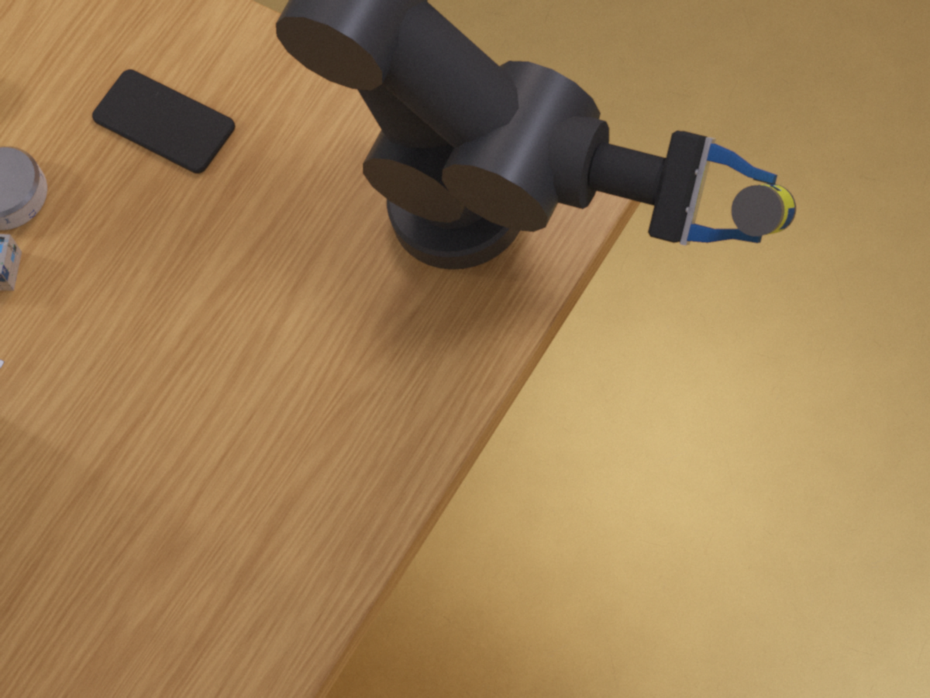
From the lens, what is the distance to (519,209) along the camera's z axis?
6.988 feet

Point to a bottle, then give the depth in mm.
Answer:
(763, 209), 2038 mm

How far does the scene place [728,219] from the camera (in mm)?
3224

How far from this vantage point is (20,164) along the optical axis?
8.080ft

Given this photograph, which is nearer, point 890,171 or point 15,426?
point 15,426

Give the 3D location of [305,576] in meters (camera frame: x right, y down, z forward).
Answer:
(-0.151, 0.215, 2.256)

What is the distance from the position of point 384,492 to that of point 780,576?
2.857 ft

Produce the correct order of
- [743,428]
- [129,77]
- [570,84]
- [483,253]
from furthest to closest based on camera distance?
1. [743,428]
2. [129,77]
3. [483,253]
4. [570,84]

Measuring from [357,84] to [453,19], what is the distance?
1347 mm

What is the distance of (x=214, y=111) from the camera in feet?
8.161

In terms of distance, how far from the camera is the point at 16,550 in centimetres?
231.4

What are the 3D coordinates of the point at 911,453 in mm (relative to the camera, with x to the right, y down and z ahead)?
(569, 133, 3041)

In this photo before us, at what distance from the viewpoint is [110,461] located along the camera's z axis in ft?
7.676

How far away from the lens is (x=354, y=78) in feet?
6.887

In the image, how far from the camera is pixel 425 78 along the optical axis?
2084mm

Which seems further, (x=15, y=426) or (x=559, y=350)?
(x=559, y=350)

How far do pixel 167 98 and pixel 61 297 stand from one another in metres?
0.244

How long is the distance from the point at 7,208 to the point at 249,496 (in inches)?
16.26
